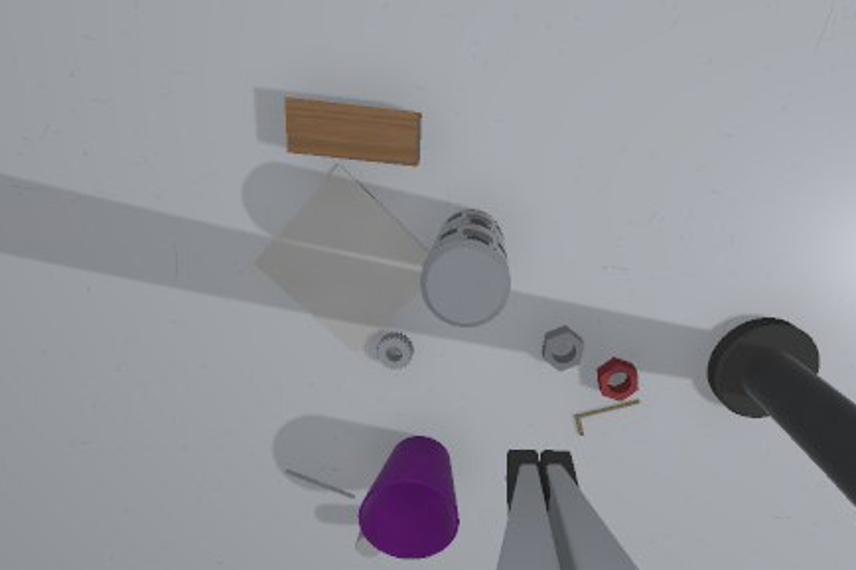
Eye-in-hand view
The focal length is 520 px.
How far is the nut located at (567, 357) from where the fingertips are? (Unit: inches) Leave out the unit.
12.8
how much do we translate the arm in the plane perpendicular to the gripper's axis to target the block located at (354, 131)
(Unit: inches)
4.3 to the left, then 2.9 up
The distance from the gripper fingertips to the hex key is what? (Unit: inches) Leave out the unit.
14.1
